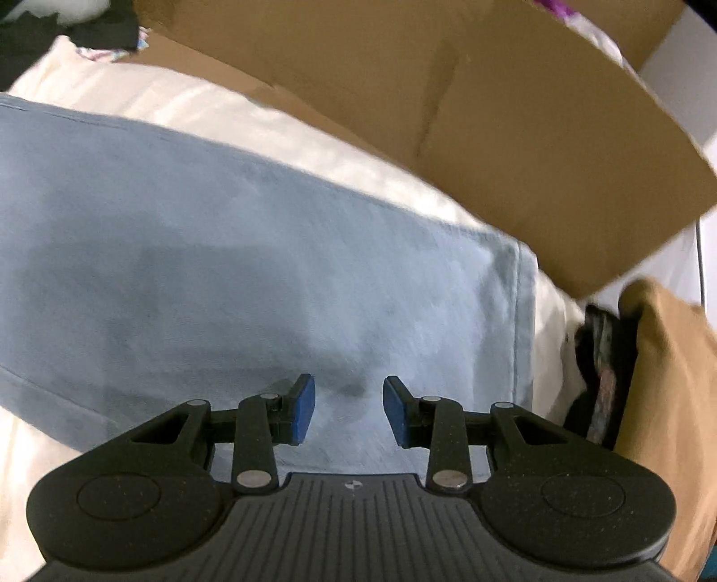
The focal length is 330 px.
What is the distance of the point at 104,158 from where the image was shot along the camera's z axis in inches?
7.22

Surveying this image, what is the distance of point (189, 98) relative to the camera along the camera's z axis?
252 millimetres

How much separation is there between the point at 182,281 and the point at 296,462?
11.7 cm

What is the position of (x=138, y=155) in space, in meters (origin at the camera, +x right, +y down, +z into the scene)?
(-0.176, -0.119, 0.196)

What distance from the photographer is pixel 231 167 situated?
21.9 cm

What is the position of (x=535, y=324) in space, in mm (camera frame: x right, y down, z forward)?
(130, 13, 231)

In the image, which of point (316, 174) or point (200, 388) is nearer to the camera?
point (200, 388)

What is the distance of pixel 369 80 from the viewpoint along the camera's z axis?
275 mm

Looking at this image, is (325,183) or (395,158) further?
(395,158)

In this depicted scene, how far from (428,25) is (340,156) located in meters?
0.15

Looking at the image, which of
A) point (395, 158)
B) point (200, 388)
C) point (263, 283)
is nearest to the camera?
point (200, 388)

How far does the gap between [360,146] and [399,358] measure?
0.23 meters

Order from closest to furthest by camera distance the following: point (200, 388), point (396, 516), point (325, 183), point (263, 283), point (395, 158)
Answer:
point (396, 516), point (200, 388), point (263, 283), point (325, 183), point (395, 158)

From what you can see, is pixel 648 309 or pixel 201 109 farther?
pixel 201 109

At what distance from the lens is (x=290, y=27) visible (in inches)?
10.56

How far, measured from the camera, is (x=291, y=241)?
0.675 ft

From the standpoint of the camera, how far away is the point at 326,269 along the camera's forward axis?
20.5cm

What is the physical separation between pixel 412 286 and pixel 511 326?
81 mm

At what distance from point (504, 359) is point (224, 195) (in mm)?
224

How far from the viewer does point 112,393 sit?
0.13 m

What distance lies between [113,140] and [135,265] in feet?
0.45

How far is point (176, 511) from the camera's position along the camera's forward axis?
4.3 centimetres

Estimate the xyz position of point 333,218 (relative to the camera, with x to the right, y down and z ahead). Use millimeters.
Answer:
(-21, -62, 224)
